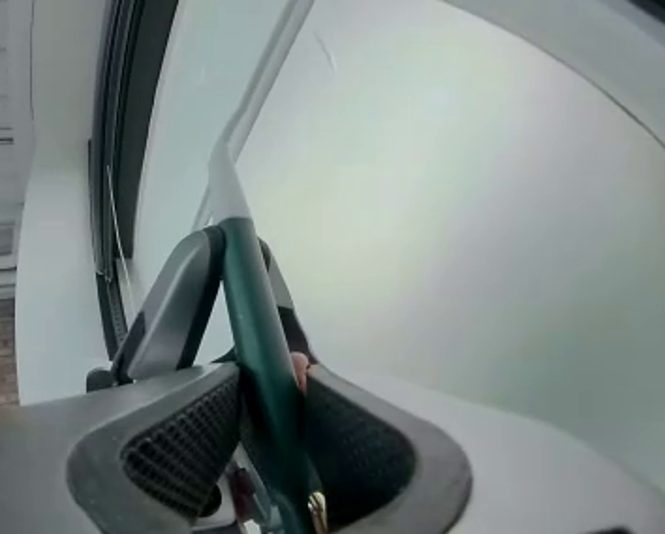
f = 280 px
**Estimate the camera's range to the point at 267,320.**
Looks like 104 millimeters.

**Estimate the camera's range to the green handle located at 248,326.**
Looks like 103 millimeters.

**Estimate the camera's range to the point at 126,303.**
Looks like 643 millimeters.

